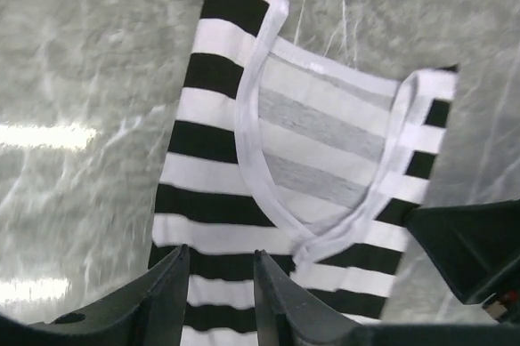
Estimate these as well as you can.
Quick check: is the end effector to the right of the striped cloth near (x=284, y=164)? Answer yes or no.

no

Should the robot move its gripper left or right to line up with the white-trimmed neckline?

right

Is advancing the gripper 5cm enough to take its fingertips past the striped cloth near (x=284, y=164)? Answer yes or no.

no

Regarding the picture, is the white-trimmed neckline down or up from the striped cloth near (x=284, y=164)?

down

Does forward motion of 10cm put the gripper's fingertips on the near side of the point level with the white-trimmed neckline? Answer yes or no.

no

